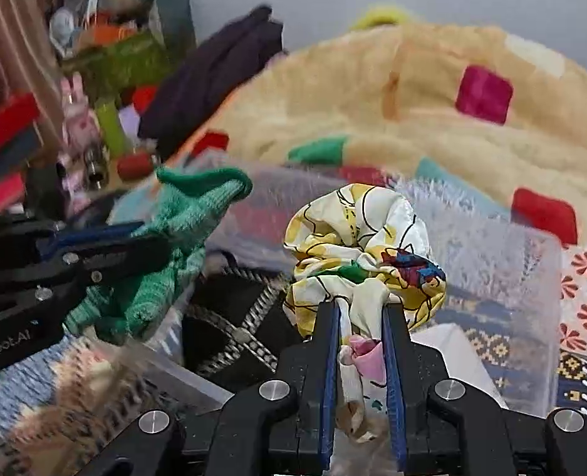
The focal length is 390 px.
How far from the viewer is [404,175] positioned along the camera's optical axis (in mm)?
415

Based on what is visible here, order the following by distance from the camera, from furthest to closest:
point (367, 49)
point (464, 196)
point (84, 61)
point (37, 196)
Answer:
point (84, 61) > point (37, 196) > point (367, 49) > point (464, 196)

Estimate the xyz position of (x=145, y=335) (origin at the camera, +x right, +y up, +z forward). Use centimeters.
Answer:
(-6.3, -4.1, 15.1)

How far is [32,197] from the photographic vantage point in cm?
68.6

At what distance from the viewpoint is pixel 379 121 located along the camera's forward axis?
1.872 ft

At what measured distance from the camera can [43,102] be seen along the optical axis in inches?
57.84

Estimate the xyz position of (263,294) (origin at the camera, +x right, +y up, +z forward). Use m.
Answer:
(-0.018, -0.034, 0.231)

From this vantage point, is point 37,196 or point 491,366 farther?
point 37,196

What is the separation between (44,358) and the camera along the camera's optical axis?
25.2 centimetres

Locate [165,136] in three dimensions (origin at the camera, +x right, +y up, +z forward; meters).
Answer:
(-0.291, 0.222, 0.814)

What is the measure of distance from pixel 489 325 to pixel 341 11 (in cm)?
141.2

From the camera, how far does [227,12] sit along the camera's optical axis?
149.6 centimetres

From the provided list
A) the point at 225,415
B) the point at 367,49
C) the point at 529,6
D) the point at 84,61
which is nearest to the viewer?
the point at 225,415

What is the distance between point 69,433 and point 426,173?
41.3 centimetres

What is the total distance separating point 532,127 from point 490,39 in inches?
7.10

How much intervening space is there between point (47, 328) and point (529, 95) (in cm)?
65.1

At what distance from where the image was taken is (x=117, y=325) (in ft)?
0.513

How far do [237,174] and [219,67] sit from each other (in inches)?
26.63

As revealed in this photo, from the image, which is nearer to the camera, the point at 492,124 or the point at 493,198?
the point at 493,198

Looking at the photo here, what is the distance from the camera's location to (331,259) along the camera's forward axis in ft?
0.439

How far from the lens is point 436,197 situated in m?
0.373
